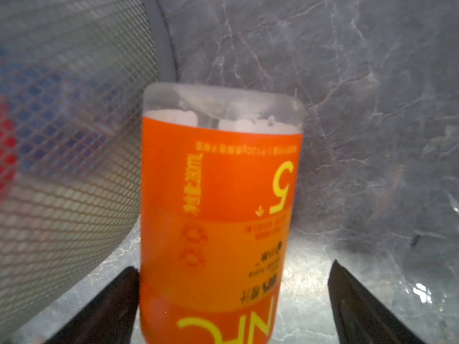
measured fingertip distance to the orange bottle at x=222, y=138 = 6 cm
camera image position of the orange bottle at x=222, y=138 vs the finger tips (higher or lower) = higher
